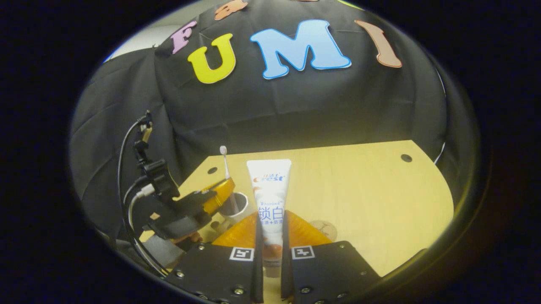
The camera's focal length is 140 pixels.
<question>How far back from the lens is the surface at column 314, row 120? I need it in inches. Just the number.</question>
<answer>23</answer>
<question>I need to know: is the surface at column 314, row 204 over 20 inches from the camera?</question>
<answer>nope</answer>
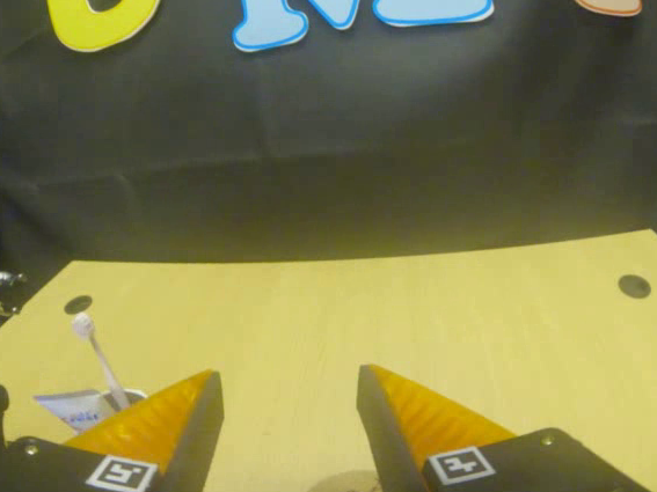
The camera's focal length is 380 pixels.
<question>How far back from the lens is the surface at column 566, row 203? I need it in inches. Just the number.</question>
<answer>21</answer>
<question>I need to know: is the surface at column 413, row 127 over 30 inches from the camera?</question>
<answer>nope</answer>
